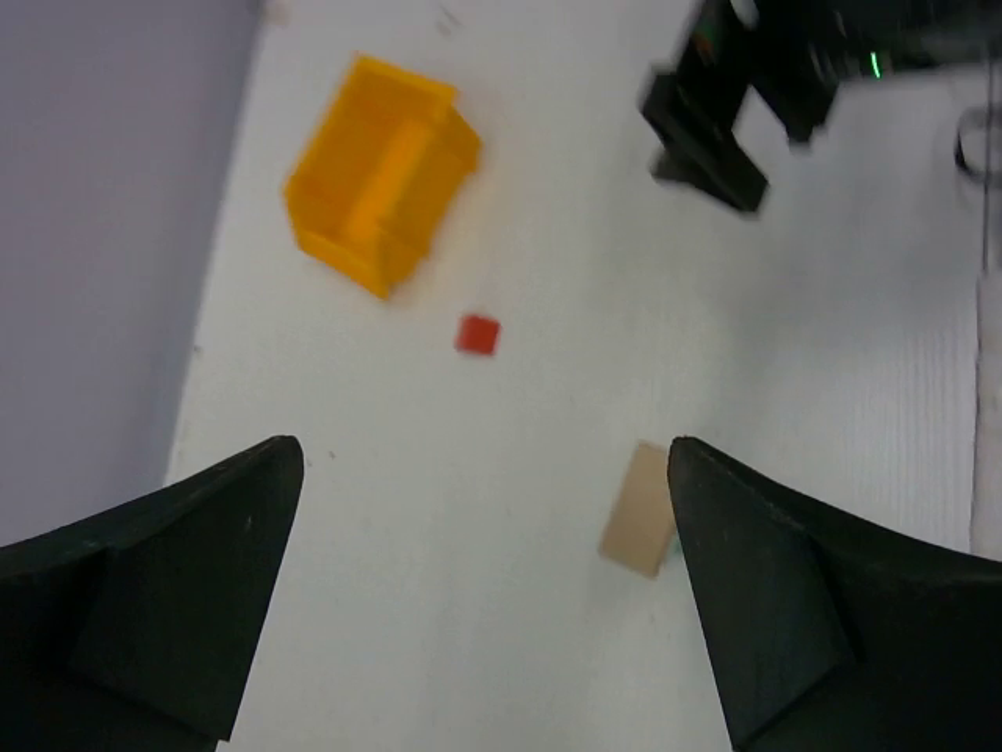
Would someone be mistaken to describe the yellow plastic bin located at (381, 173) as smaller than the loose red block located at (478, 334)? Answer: yes
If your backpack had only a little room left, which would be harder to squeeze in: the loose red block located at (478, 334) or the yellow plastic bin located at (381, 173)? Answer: the yellow plastic bin
